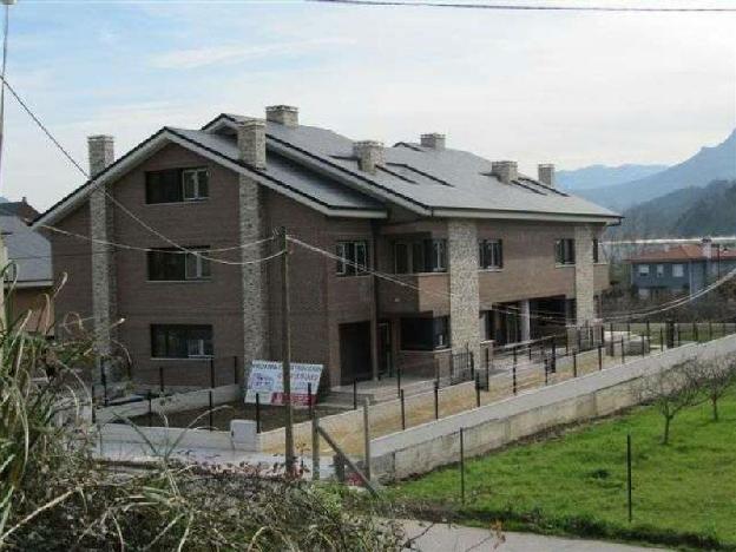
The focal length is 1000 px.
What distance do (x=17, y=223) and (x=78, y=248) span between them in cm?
1071

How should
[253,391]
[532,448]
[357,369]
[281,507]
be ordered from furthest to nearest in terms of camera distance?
[357,369], [253,391], [532,448], [281,507]

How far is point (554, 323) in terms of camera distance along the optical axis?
129 feet

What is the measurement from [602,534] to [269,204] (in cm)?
1715

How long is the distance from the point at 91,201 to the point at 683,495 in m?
22.0

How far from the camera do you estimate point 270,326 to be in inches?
1146

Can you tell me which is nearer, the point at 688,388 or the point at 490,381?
the point at 688,388

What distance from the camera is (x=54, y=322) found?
165 inches

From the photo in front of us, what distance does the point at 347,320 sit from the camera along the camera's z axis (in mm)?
28562

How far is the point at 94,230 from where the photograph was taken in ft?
104

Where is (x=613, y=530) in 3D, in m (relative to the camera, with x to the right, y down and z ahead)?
(3.39, 3.51, 13.77)

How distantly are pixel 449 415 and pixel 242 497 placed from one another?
20.2m

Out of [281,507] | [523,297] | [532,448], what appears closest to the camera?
[281,507]

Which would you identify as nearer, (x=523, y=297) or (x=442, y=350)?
(x=442, y=350)

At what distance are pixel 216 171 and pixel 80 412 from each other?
25.9 meters

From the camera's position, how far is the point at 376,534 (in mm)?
4348

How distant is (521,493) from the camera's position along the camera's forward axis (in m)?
16.1

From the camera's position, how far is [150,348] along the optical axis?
30.9 metres

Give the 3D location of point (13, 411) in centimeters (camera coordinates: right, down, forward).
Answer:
(-130, 50, 366)

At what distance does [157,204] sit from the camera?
100 ft

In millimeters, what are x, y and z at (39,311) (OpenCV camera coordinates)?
(-1527, 167, 4636)

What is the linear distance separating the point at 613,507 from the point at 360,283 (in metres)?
15.3

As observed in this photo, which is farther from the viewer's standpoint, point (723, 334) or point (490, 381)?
point (723, 334)
